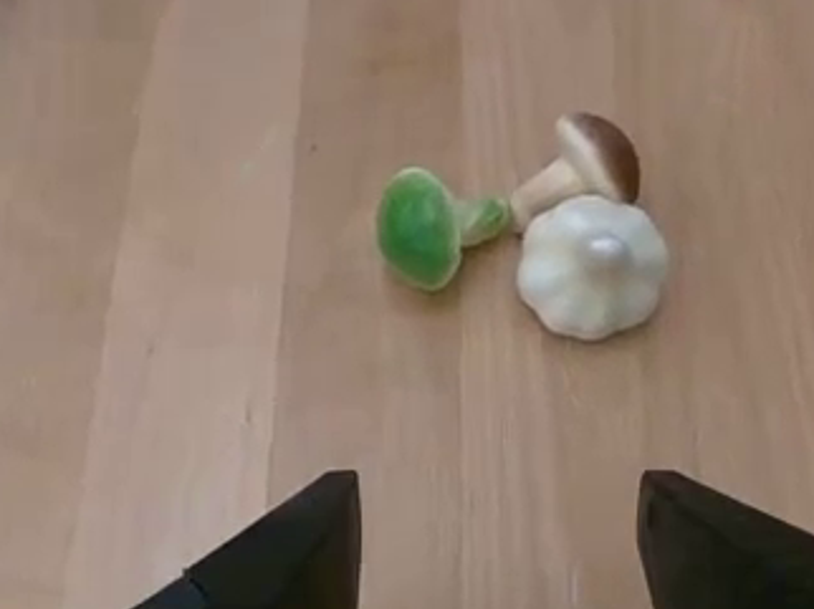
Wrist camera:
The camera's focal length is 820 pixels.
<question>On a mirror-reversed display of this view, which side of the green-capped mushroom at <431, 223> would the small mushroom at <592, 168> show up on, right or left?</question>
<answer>left</answer>
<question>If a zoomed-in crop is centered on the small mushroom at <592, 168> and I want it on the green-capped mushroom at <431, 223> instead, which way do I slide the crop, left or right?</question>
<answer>left</answer>
